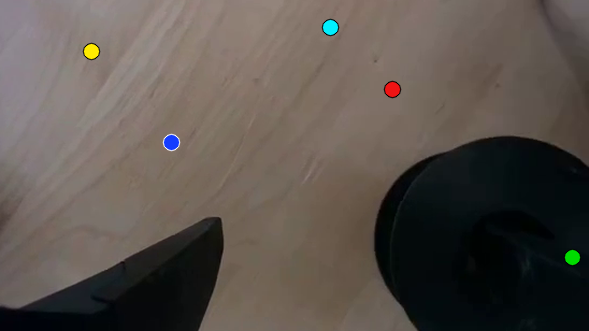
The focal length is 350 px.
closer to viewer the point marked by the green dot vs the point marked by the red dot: the point marked by the green dot
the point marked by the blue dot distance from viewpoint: 0.14m
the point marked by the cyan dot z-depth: 0.14m
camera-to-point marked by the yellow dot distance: 0.14m
